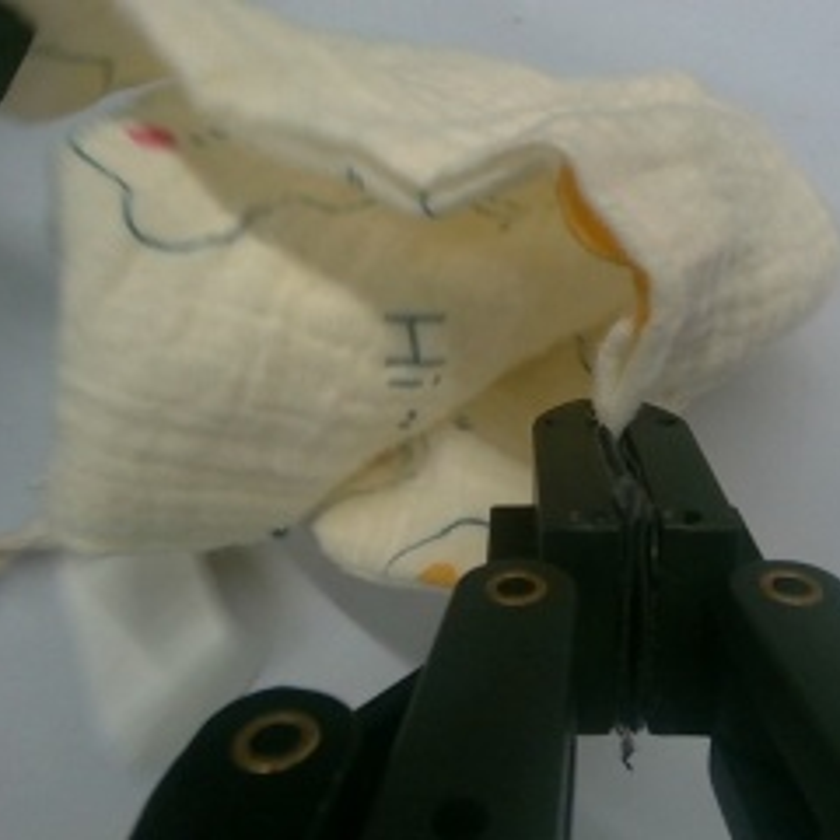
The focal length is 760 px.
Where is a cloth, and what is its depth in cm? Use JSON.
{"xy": [407, 243], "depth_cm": 10.4}
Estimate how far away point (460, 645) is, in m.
0.063
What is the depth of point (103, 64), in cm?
12.7
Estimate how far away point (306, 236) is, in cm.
10.1
